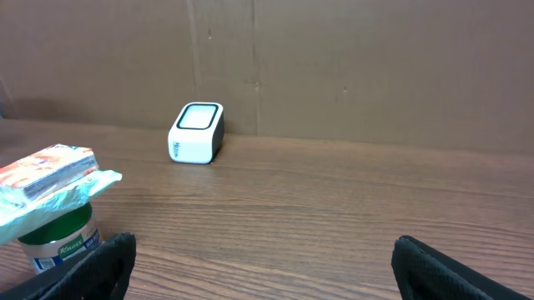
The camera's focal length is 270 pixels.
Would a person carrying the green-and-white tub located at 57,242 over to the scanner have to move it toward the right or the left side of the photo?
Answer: Right
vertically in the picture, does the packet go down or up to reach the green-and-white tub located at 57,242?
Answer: Down
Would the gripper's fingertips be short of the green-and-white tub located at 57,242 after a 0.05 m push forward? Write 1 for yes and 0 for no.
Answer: 1
